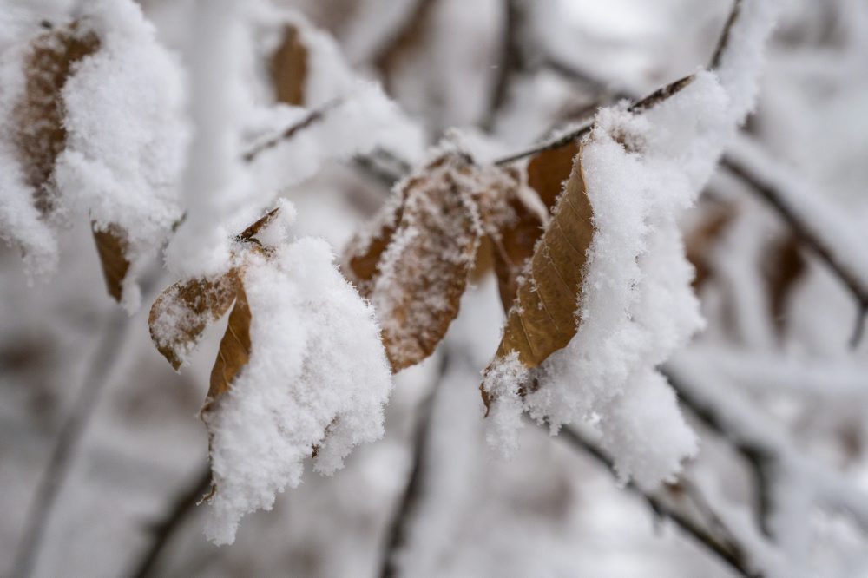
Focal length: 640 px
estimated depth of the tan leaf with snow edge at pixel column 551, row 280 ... 129mm
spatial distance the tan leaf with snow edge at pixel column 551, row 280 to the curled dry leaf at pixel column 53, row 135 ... 118mm
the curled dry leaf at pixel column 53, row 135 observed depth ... 149mm
